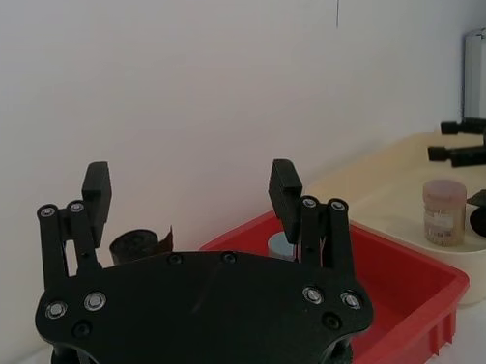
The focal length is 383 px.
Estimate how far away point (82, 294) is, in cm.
10.5
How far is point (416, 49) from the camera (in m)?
0.786
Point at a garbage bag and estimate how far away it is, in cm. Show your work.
Pixel: (136, 245)
Edge pixels: (110, 251), (172, 235)
Size in the image = sqrt((172 - 110)^2 + (251 - 235)^2) = 64 px
Actual size: about 6.1 cm
Depth = focal length * actual size / size in the image = 383 * 6.1 / 64 = 36.5 cm
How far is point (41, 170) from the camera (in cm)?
45.3
